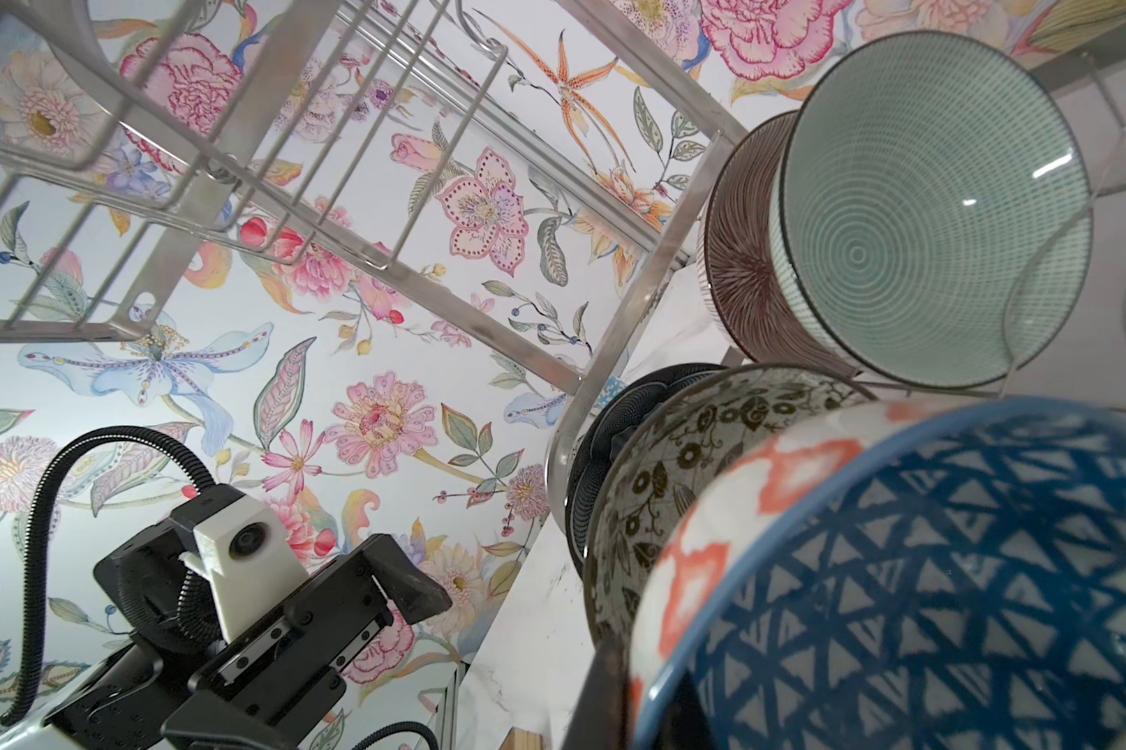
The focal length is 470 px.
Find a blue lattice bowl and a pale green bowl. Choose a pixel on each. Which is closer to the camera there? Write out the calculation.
Blue lattice bowl: pixel (912, 597), depth ≈ 12.9 cm
Pale green bowl: pixel (931, 178), depth ≈ 18.8 cm
Depths: 12.9 < 18.8
Closer to the camera: blue lattice bowl
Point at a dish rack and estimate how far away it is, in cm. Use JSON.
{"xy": [224, 169], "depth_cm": 18.9}
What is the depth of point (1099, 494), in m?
0.093
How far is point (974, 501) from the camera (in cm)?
11.4
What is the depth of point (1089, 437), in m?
0.082
